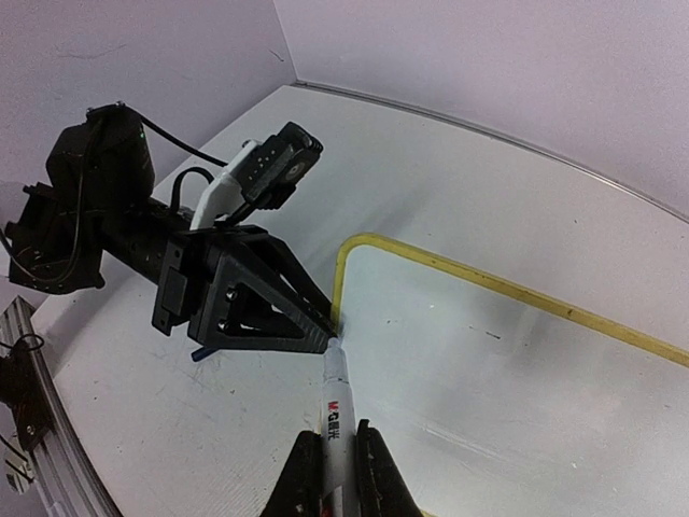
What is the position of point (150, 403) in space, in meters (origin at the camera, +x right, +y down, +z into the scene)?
(-0.218, 0.167, 0.376)

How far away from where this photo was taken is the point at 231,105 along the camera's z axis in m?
0.723

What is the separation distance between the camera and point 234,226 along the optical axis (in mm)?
233

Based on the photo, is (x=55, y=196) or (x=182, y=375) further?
(x=182, y=375)

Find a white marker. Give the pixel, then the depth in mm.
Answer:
(336, 404), 101 mm

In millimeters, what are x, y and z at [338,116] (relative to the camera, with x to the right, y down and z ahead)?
(4, -256, 627)

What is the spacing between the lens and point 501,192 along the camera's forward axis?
450 mm

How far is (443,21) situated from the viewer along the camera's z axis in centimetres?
46.2

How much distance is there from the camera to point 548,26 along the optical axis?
0.359 metres

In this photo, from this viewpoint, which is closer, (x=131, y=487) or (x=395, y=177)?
(x=131, y=487)

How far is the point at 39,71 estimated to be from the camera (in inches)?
15.53

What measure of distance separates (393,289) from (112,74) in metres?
0.607

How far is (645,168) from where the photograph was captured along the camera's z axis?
38.8cm

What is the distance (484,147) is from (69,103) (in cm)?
66.5

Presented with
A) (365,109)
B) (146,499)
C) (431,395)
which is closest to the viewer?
(431,395)

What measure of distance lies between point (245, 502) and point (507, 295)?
302 mm

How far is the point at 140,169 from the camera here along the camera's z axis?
0.710 feet

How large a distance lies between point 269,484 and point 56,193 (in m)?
0.306
